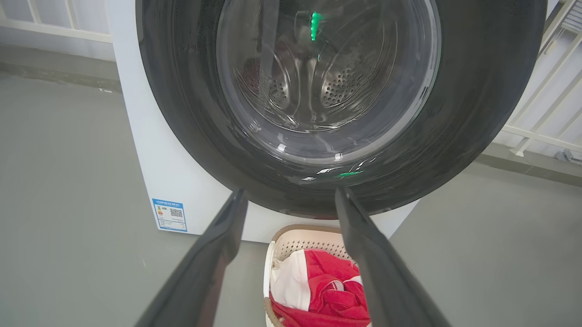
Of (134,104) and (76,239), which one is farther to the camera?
(76,239)

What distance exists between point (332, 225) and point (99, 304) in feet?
1.787

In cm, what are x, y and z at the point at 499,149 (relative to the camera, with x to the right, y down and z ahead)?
(137.5, -15.7, 142.1)

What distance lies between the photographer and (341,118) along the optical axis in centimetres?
43.5

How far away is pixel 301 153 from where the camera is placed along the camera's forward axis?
0.467m

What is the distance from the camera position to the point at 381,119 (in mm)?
411

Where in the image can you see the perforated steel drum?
(338, 84)

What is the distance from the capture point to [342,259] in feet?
1.823

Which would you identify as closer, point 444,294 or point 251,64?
point 251,64

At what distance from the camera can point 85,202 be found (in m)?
0.625

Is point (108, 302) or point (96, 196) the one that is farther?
point (96, 196)

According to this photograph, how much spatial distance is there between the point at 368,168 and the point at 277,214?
0.252 metres

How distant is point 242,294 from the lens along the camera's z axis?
1.784 feet

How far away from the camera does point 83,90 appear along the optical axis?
1082mm

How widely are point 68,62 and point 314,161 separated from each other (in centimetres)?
146.0

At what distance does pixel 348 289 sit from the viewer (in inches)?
19.50

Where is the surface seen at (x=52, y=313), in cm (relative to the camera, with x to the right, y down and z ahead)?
(-48.1, 28.5, 41.5)

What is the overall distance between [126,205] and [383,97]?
742 millimetres
